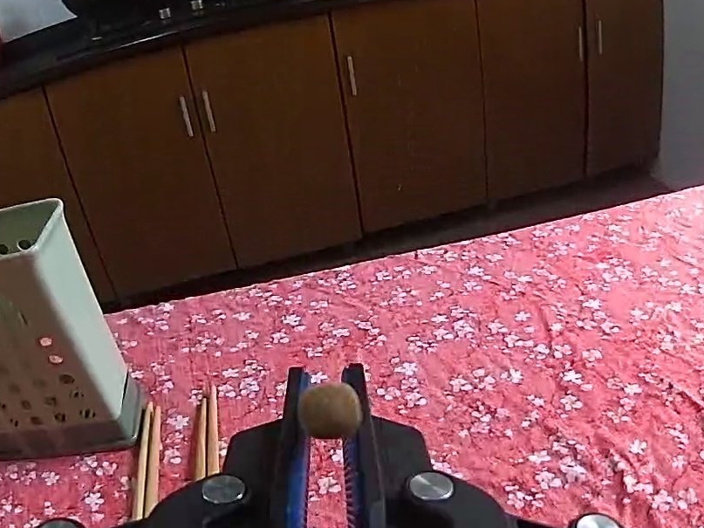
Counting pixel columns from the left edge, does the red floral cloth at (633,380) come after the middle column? yes
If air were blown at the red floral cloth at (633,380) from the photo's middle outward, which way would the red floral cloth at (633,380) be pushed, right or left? right
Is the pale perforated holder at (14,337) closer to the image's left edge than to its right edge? yes
